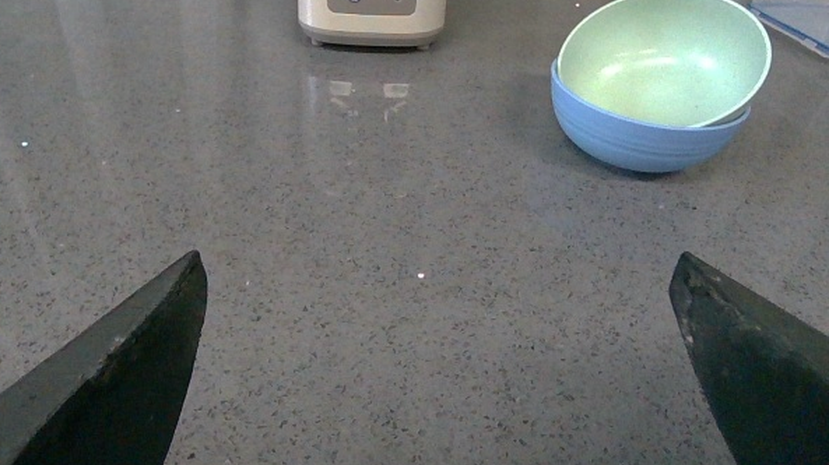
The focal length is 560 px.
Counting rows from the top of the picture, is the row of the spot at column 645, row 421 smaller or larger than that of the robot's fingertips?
larger
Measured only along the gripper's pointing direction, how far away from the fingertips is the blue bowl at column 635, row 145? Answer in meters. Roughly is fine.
0.25
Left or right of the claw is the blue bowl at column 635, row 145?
right
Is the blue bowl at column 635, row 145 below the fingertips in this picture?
no
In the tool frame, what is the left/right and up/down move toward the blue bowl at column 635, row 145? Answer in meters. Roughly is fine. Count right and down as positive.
(0.17, 0.12)
